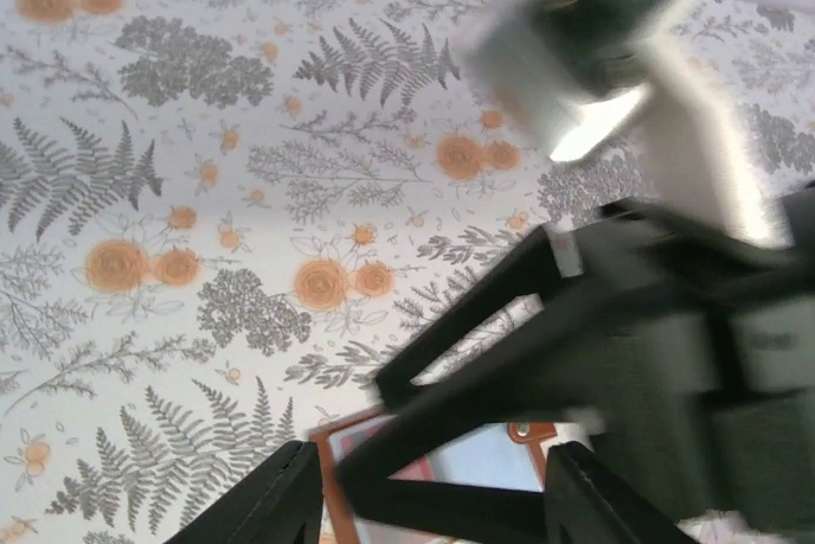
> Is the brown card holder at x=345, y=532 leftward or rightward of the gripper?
left
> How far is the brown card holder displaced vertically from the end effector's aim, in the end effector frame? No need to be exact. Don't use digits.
down by twenty-three centimetres
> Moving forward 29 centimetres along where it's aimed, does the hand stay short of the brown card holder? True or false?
false
